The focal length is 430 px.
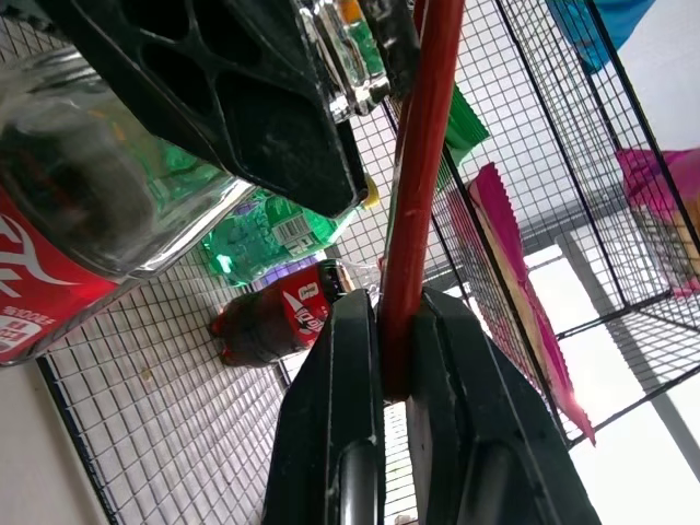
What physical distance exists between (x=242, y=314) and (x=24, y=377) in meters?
0.167

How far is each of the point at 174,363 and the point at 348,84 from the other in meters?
0.239

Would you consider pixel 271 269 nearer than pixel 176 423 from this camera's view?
No

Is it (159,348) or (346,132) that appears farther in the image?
(159,348)

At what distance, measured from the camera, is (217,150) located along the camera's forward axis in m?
0.069

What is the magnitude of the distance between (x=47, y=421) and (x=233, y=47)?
0.182 meters

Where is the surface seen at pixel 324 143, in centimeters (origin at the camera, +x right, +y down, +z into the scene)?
(-0.4, -1.9, 6.8)

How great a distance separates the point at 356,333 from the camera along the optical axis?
77mm

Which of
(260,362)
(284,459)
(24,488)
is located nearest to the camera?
(284,459)

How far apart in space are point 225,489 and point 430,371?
0.242m

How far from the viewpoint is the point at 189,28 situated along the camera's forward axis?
61mm

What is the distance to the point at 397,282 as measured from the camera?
3.16 inches

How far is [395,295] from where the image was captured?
0.081 metres

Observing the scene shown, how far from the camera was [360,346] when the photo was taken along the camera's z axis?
0.243 feet

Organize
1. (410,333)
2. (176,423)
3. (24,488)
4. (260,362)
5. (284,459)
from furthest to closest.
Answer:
(260,362)
(176,423)
(24,488)
(410,333)
(284,459)

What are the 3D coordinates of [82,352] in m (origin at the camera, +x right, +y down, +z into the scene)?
(-0.126, 0.043, 0.201)

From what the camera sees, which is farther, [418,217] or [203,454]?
[203,454]

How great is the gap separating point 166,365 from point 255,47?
239 mm

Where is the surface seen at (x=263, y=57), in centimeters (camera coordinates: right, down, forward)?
(-1.2, -3.0, 6.3)

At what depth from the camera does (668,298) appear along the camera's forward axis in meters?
0.405

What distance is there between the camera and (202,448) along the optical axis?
0.256 m

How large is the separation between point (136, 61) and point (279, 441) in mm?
60

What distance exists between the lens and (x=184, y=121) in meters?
0.067
